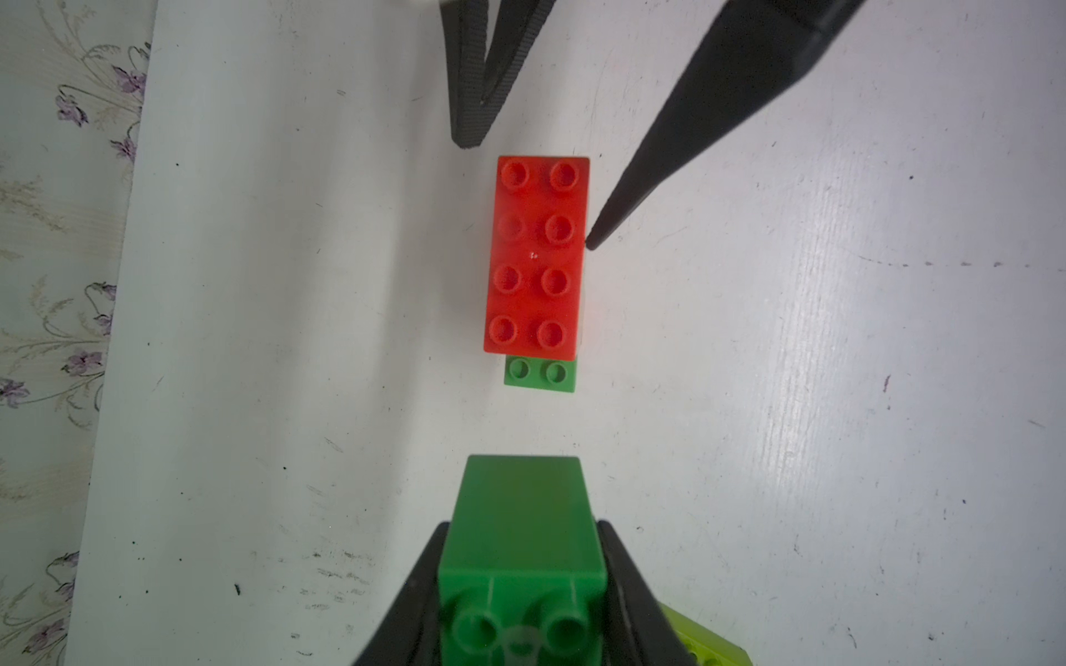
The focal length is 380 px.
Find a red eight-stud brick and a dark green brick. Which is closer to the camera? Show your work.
Red eight-stud brick: at (537, 259), depth ~ 11.9 cm
Dark green brick: at (523, 518), depth ~ 8.0 cm
Compare the depths: 8.0 < 11.9
Answer: dark green brick
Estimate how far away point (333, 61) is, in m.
0.289
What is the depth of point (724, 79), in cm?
7.4
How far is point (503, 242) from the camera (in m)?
0.120
